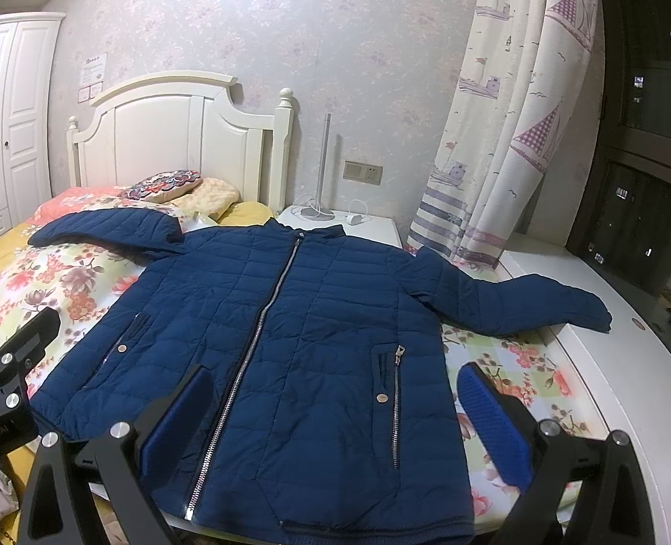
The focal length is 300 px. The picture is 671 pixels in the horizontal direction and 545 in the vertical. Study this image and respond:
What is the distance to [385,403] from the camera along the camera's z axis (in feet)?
1.03

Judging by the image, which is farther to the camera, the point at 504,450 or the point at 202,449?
the point at 202,449

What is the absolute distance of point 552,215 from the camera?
821 millimetres

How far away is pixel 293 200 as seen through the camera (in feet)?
4.69

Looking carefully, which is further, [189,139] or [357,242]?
[189,139]

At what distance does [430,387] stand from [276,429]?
0.20 meters

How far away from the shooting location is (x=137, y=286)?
0.43 meters

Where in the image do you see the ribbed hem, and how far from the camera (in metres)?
[375, 532], 0.179 metres

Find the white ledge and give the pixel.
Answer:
(647, 400)

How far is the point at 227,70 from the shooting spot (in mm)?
1124

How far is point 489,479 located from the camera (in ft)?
0.81

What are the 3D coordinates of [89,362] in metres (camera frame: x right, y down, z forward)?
(-0.328, 0.115, 0.277)

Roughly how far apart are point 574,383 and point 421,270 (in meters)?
0.36

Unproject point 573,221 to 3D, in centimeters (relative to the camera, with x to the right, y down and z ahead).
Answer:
(87.6, -19.9, 81.8)

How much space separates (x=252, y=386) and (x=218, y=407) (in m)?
0.05

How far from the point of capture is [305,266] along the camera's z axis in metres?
0.57

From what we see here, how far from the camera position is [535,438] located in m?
0.06

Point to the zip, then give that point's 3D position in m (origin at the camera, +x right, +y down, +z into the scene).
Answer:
(260, 323), at (-0.106, 0.072, 0.404)

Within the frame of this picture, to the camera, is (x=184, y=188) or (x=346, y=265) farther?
(x=184, y=188)

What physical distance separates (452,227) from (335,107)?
74.5cm
